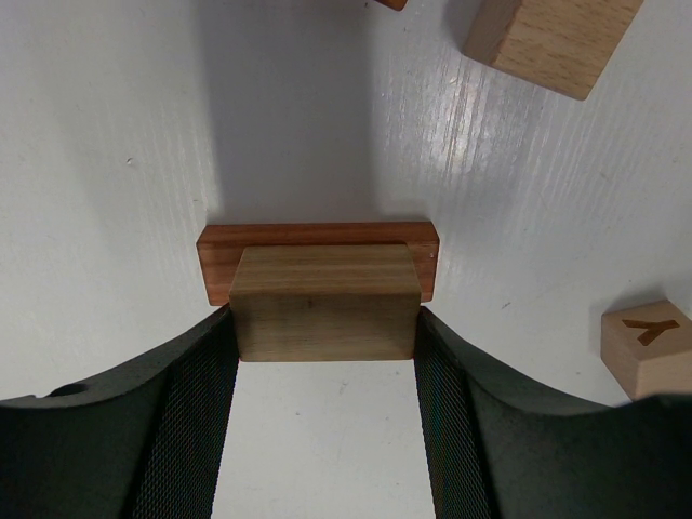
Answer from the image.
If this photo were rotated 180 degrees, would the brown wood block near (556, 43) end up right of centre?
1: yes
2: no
2: no
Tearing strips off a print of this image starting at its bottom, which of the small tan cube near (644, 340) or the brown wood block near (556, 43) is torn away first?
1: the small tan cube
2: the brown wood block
1: the small tan cube
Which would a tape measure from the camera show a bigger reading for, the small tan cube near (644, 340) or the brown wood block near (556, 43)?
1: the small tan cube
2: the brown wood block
1: the small tan cube
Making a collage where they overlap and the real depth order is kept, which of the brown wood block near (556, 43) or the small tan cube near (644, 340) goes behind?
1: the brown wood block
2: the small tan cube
2: the small tan cube
